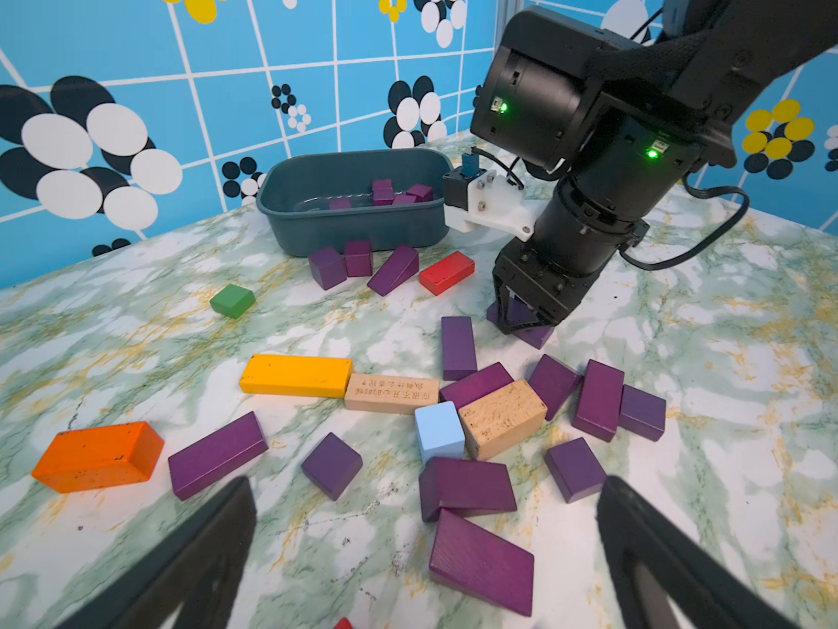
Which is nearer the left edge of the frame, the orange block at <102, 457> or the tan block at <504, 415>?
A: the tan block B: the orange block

B

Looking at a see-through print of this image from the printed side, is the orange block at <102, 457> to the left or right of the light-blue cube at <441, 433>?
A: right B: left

B

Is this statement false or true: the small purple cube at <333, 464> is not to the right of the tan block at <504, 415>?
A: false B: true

B

